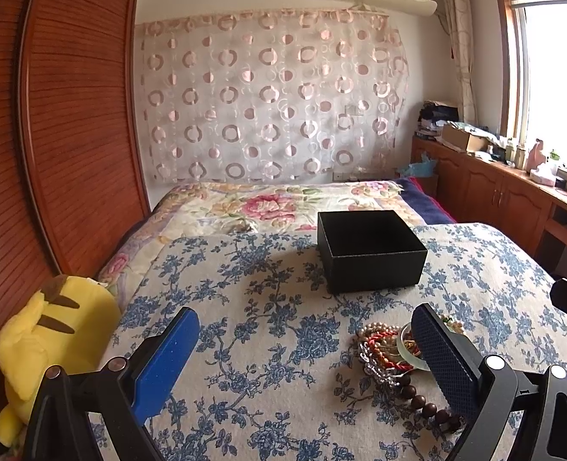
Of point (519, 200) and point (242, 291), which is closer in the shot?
point (242, 291)

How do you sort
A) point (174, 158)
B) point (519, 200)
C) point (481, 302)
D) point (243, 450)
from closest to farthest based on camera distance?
point (243, 450)
point (481, 302)
point (519, 200)
point (174, 158)

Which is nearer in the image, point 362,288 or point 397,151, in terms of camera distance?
point 362,288

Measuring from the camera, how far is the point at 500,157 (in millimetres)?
1327

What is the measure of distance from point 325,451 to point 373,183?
1.530 m

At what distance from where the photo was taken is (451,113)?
1751mm

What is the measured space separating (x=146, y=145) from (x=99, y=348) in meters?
2.015

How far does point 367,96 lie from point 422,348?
225.9 centimetres

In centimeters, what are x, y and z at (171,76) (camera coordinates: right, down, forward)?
(-94.8, -125.7, 175.2)

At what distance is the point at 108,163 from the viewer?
3.029 ft

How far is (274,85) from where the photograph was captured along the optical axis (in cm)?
187.4

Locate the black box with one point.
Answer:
(370,251)

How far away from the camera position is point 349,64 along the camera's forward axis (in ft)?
5.891

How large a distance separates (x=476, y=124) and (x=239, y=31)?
209.8 centimetres

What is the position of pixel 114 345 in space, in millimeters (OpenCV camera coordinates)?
(-204, 135, 245)

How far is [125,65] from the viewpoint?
90.6 centimetres

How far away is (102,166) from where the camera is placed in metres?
0.881

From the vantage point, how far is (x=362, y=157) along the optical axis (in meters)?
2.155
